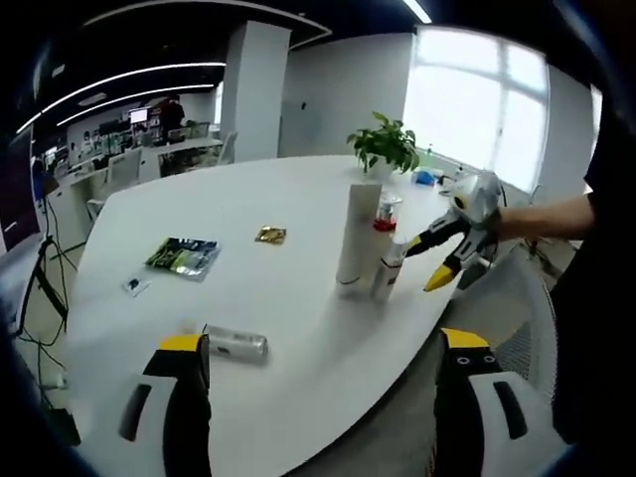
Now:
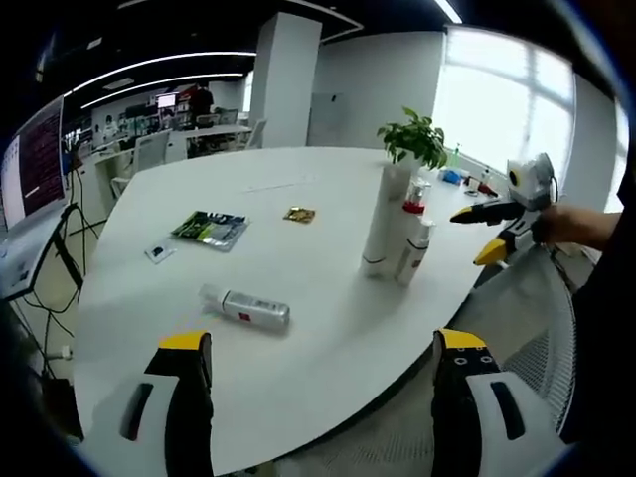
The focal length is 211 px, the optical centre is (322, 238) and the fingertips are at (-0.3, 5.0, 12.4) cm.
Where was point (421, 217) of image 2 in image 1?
[393, 235]
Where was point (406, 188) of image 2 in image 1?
[376, 206]
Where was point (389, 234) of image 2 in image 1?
[361, 254]
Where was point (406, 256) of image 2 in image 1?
[381, 275]
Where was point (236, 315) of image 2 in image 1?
[214, 349]
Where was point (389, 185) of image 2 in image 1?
[356, 206]
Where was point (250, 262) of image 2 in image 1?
[224, 291]
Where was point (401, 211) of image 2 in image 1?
[372, 230]
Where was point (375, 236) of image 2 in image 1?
[347, 257]
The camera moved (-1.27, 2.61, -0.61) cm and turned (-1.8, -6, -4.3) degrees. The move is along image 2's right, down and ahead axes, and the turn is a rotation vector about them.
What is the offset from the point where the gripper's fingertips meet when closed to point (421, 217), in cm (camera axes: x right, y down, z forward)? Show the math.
In image 1: (393, 235)
Lens distortion: too large to triangulate
Depth by eye ≈ 28.9 cm
Right of the camera ≈ 14.8 cm
Down from the camera ≈ -3.2 cm
Offset = (right, down, depth) − fingertips = (14.8, -3.2, 28.9) − (-0.3, 5.0, 12.4) = (15.1, -8.2, 16.5) cm
Between the fingers? no
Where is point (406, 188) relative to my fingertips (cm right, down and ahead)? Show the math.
In image 1: (376, 206)
Lens distortion: too large to triangulate
Depth by eye ≈ 27.6 cm
Right of the camera ≈ 12.0 cm
Down from the camera ≈ -7.1 cm
Offset = (right, down, depth) − fingertips = (12.0, -7.1, 27.6) − (-0.3, 5.0, 12.4) = (12.3, -12.1, 15.2) cm
Between the fingers? no
